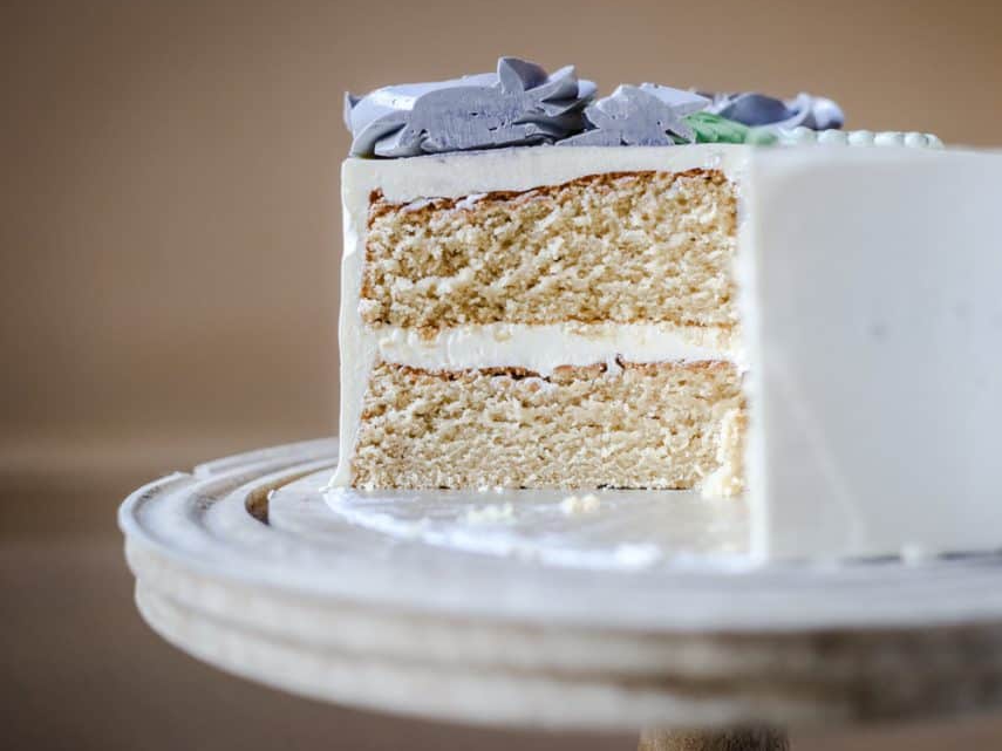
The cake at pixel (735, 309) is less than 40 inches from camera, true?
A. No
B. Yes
B
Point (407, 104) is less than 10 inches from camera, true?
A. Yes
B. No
B
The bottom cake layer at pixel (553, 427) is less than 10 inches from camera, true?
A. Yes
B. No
B
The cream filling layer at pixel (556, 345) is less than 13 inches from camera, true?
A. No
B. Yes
A
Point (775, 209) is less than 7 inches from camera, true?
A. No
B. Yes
A
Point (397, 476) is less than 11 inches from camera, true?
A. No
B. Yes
A
